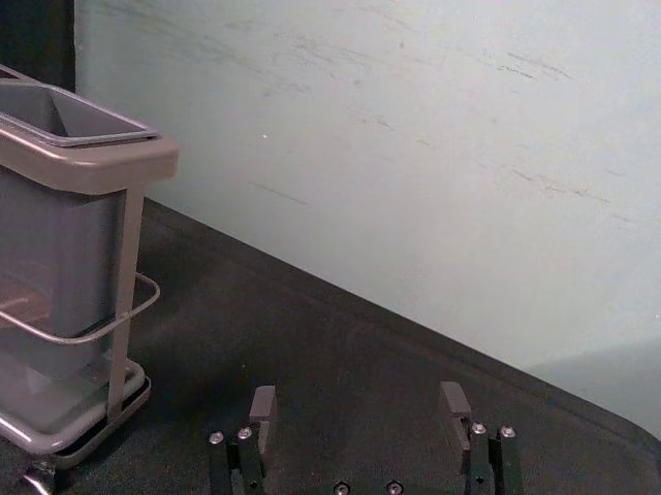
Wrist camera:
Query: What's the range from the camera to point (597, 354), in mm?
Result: 673 mm
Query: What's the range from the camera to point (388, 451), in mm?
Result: 281 mm
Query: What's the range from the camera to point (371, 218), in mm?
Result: 717 mm
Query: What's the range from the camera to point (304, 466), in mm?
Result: 253 mm
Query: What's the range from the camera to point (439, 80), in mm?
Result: 604 mm
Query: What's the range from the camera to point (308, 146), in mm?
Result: 705 mm
